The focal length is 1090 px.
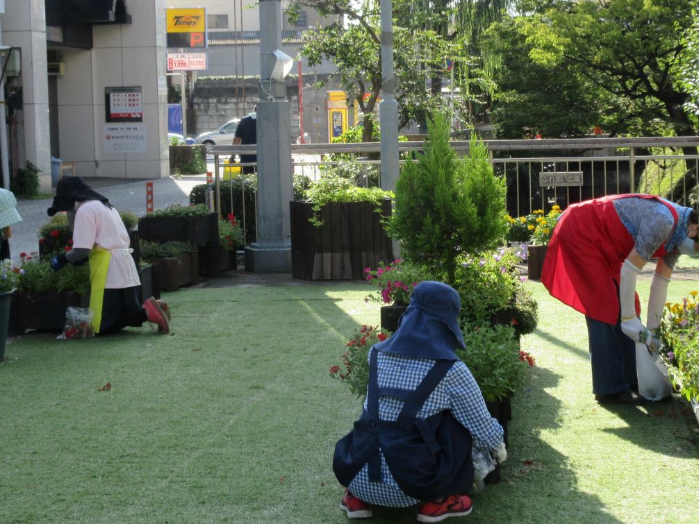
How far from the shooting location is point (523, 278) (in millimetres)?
12526

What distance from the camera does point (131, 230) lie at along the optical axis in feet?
35.7

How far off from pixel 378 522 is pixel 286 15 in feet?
71.1

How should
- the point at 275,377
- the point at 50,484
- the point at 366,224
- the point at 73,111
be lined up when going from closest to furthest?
the point at 50,484
the point at 275,377
the point at 366,224
the point at 73,111

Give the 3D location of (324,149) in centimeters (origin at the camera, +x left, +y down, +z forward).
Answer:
(33, -153, 1472)

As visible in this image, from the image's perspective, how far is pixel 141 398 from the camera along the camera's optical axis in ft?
25.0

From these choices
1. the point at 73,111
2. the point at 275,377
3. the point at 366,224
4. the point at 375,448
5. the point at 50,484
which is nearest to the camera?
the point at 375,448

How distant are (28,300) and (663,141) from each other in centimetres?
786

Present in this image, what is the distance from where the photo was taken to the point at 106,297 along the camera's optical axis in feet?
32.0

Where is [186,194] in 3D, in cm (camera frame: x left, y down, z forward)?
(371, -155, 2507)

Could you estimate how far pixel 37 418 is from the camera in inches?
281

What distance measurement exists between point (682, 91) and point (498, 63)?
5520 millimetres

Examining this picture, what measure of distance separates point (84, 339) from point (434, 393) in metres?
5.57

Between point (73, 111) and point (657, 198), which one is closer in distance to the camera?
point (657, 198)

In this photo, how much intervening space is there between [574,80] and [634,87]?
134 centimetres

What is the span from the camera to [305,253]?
1281cm

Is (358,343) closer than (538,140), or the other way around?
(358,343)

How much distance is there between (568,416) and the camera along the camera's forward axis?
22.3 feet

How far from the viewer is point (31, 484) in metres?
5.86

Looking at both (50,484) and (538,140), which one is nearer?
(50,484)

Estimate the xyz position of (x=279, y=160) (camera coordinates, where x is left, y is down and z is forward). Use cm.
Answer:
(85, -124, 1335)

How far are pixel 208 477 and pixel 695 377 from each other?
8.63 ft

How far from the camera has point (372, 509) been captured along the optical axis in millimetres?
5158
